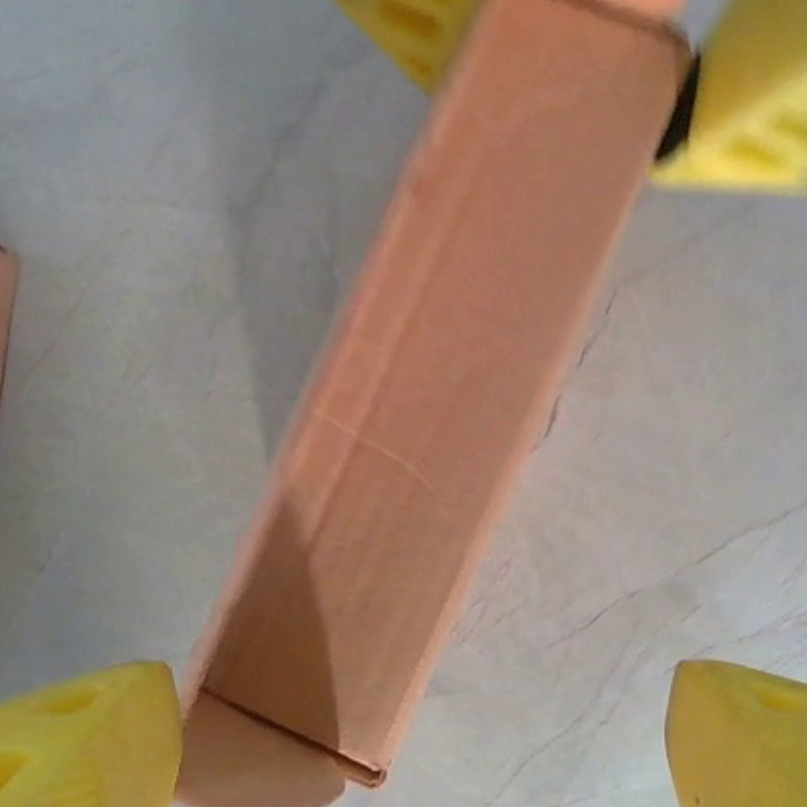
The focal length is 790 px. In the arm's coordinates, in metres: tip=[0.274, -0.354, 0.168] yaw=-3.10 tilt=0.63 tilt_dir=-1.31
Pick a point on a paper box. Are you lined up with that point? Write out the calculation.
Paper box: at (448, 366)
Spot straight below the gripper: (497, 602)
Gap right in the image ≈ -0.001 m
Gap up in the image ≈ 0.051 m
Image right, in the arm's axes = (cos(yaw), sin(yaw)) = (cos(-3.10), sin(-3.10)) = (-0.999, -0.042)
Image up, in the arm's axes = (-sin(yaw), cos(yaw)) = (0.042, -0.999)
Move = gap right · image right + gap up · image up = -0.001 · (-0.999, -0.042) + 0.051 · (0.042, -0.999) = (0.003, -0.051) m
New position = tip + move = (0.274, -0.354) + (0.003, -0.051) = (0.277, -0.405) m
Distance to move = √(0.003² + (-0.051)²) = 0.051 m
Lined up (within 0.02 m)? 0.051 ≥ 0.02, so no
